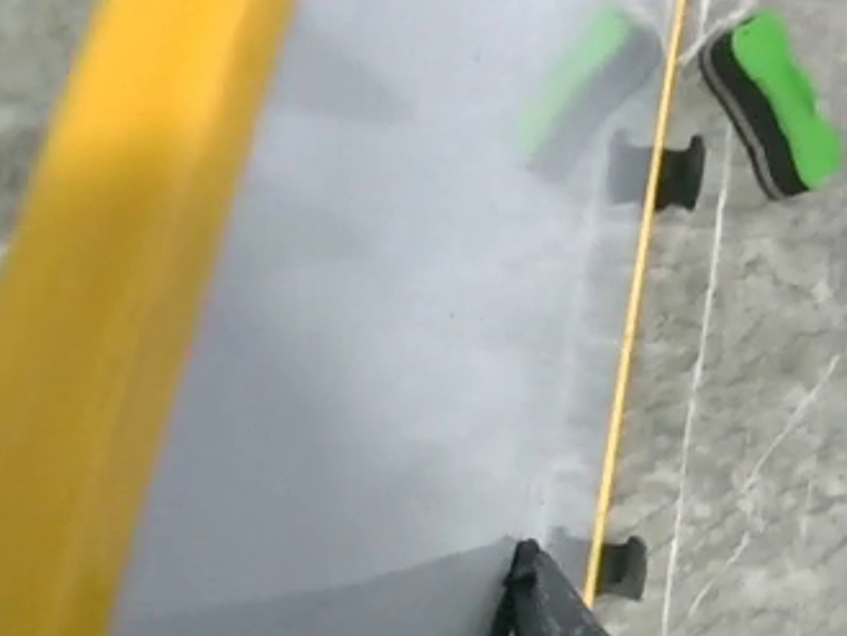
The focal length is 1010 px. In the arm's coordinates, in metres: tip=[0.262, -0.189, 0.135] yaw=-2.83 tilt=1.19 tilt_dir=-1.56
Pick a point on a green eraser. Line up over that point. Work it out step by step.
Green eraser: at (755, 78)
Going straight down, the gripper lands at: (436, 569)
Error right in the image ≈ 0.219 m
Error up in the image ≈ 0.219 m
Image right, in the arm's axes = (cos(yaw), sin(yaw)) = (cos(-2.83), sin(-2.83)) = (-0.952, -0.307)
Image up, in the arm's axes = (-sin(yaw), cos(yaw)) = (0.307, -0.952)
Move = error right × image right + error up × image up = 0.219 × (-0.952, -0.307) + 0.219 × (0.307, -0.952) = (-0.141, -0.276) m
Target = tip + move = (0.262, -0.189) + (-0.141, -0.276) = (0.121, -0.465) m
Length of the move = √((-0.141)² + (-0.276)²) = 0.310 m
Lined up before moving (within 0.02 m)? 0.310 ≥ 0.02, so no
